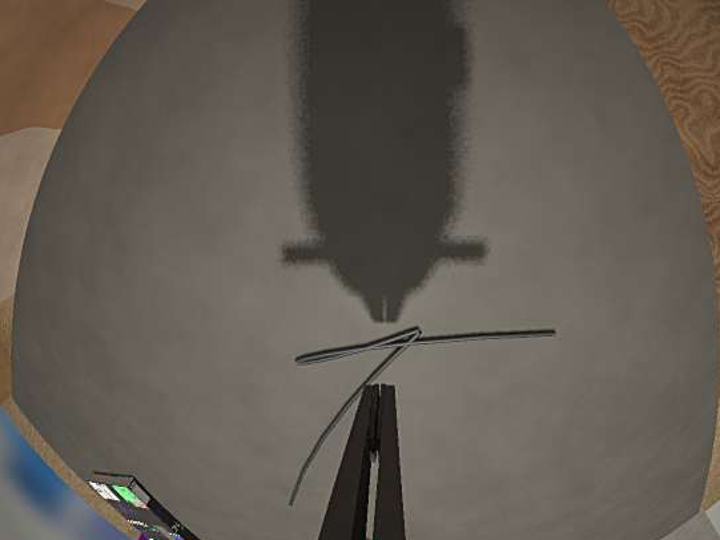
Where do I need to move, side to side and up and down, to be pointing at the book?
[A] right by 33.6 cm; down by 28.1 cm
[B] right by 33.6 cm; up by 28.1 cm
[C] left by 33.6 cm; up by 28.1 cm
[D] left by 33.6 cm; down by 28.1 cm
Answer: D
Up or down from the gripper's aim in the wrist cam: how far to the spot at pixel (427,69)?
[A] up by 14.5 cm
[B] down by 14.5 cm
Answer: A
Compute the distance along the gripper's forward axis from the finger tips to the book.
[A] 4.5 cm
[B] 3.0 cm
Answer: B
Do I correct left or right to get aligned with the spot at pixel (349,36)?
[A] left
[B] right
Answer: A
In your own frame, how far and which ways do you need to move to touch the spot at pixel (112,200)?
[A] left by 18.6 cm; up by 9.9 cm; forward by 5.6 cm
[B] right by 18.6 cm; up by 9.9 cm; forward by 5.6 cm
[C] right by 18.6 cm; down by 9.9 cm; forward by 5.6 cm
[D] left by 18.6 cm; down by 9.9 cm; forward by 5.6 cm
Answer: A
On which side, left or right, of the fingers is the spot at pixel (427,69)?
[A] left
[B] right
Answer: B
